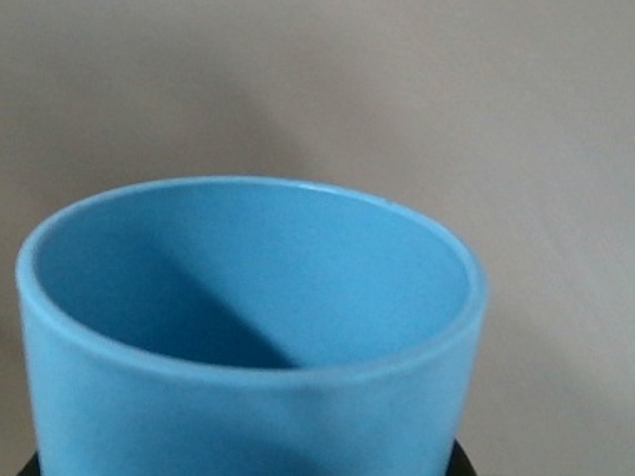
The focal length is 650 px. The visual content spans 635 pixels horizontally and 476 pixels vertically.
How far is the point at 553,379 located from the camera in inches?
10.29

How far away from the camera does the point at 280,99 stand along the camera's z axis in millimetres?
256

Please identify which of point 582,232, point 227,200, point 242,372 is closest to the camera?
point 242,372

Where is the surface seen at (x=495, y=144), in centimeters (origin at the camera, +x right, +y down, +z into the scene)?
(6.8, -3.6, 24.9)

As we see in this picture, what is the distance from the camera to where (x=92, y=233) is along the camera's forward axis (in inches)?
5.04

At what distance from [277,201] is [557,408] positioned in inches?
6.84

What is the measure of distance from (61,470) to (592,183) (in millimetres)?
211

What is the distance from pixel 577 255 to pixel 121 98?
0.19m

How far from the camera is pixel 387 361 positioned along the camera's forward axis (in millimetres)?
91

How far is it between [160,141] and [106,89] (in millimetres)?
32

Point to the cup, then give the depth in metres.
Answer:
[253, 376], 0.085 metres

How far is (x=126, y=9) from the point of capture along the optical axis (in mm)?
258

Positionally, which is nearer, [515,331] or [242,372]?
[242,372]

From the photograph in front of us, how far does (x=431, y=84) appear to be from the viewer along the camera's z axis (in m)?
0.25

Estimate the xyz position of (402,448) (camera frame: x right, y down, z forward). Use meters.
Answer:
(0.013, 0.031, 0.099)

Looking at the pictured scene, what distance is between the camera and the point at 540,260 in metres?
0.25

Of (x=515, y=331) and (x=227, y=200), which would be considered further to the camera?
(x=515, y=331)

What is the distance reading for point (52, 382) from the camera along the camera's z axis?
9.6 centimetres
